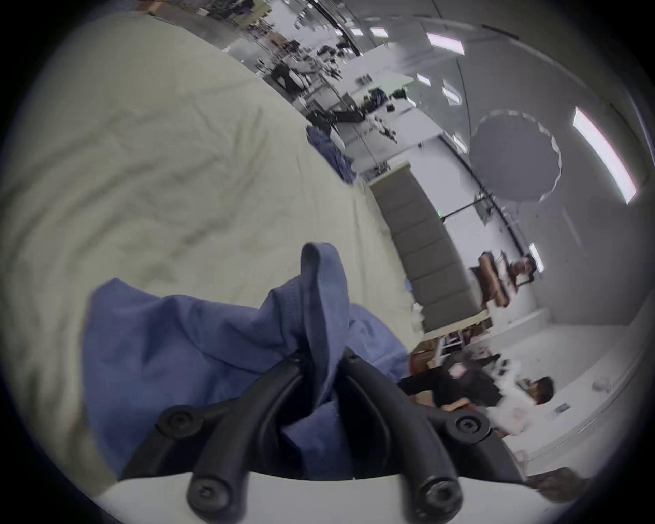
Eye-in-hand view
Report the depth value at the spot at (302, 203). Give it in mm. Tell me briefly. The spot at (302, 203) sits 388 mm from the camera.
Report the depth value at the spot at (444, 271). Give it in mm. Tell me briefly. The spot at (444, 271) sits 967 mm from the camera.
Report the depth value at the spot at (297, 270). Give it in mm. Tell me briefly. The spot at (297, 270) sits 289 mm from the camera.
Report the depth value at the spot at (354, 112). Give it in mm. Tell me briefly. The spot at (354, 112) sits 2103 mm from the camera.
Report the depth value at the spot at (424, 233). Give it in mm. Tell me briefly. The spot at (424, 233) sits 1074 mm from the camera.
Report the depth value at the spot at (366, 208). Give it in mm. Tell me briefly. The spot at (366, 208) sits 949 mm from the camera.
